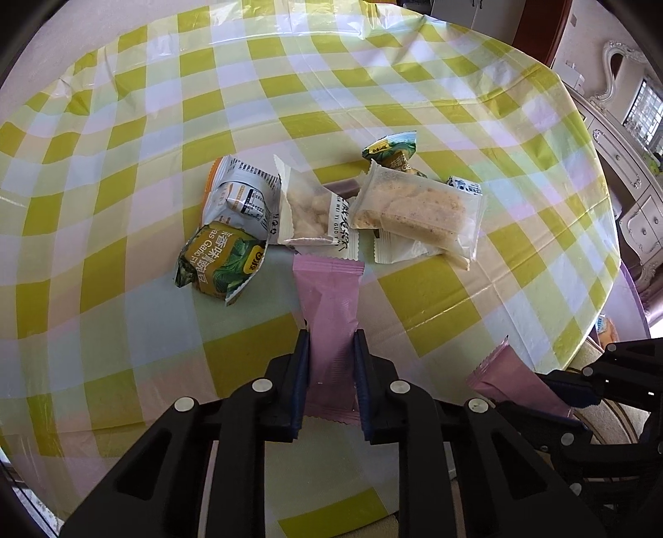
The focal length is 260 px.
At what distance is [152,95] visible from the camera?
0.228 m

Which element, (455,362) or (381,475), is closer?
(381,475)

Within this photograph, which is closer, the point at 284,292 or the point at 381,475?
the point at 381,475

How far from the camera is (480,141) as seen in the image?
270 mm

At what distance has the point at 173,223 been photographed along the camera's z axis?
0.170m

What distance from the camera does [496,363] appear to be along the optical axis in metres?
0.115

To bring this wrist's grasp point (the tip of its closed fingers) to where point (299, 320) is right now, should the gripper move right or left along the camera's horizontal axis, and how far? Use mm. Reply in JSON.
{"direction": "left", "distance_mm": 19}

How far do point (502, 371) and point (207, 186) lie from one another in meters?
0.217

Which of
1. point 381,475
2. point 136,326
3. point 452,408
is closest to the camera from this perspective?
point 452,408

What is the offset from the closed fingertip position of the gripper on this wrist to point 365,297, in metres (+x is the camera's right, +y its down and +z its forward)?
(0.020, -0.022, 0.023)

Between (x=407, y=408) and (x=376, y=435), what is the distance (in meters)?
0.013

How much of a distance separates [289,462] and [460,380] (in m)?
0.109

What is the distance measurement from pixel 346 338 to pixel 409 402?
0.157 ft

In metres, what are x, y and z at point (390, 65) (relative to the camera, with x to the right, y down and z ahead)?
(0.098, -0.360, 0.319)

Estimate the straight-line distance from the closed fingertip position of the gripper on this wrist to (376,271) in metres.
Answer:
0.057

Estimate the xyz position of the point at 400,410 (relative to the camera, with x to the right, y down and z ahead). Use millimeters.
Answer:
(21, 42, 70)

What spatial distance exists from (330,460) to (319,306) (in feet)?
0.273

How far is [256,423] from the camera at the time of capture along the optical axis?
0.205ft

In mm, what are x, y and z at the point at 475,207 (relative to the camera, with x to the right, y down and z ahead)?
(91, -44, 141)

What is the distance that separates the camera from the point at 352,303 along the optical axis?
12.0 cm

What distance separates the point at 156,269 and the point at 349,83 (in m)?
0.347

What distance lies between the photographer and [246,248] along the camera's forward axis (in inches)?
5.63

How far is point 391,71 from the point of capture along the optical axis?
316 mm

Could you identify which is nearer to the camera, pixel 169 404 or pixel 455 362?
pixel 169 404

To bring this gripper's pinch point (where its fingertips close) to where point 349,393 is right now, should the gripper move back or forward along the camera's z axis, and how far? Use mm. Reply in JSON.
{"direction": "back", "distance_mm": 20}

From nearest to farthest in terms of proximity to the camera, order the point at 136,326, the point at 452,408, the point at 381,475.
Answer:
the point at 452,408, the point at 381,475, the point at 136,326

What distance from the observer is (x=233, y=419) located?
0.061 m
